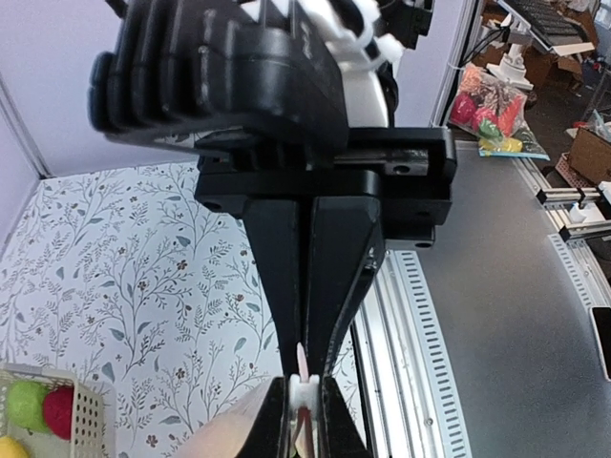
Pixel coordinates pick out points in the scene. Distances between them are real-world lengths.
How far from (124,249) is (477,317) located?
60.5 centimetres

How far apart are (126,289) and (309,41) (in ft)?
1.734

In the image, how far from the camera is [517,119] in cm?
68.9

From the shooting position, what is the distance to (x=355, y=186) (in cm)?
10.2

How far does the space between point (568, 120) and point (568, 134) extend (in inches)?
94.93

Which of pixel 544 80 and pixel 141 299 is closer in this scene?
pixel 141 299

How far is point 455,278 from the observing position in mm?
495

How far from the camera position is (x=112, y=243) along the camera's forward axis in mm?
526

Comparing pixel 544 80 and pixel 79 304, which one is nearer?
pixel 79 304

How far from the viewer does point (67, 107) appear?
574mm

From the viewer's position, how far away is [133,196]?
60.1cm

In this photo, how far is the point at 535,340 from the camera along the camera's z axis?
1.368 ft

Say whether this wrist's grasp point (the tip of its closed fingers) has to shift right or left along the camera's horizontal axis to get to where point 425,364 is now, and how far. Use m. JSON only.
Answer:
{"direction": "right", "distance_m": 0.171}

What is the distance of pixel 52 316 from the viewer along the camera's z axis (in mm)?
426

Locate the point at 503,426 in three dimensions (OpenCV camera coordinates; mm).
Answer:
(283, 285, 336)

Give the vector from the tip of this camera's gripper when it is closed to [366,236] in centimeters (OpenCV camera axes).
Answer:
(1.9, -4.8, 0.5)

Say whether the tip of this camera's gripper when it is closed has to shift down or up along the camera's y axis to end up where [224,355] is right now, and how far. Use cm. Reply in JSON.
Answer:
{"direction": "down", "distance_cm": 12.7}

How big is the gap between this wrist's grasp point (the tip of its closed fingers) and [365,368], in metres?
0.353

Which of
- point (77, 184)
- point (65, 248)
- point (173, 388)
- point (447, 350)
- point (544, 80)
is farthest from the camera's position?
point (544, 80)

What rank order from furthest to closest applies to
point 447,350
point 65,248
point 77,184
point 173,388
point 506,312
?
point 77,184
point 65,248
point 506,312
point 447,350
point 173,388

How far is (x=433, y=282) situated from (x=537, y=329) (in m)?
0.208

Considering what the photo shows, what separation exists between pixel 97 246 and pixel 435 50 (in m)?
0.772

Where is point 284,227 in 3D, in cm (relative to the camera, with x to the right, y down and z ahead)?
(-0.6, 0.1, 10.7)

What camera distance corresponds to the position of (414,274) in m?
0.501

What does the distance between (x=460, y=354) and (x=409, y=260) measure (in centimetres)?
17.7

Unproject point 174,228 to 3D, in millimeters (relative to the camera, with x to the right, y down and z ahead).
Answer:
(-229, 7, 552)
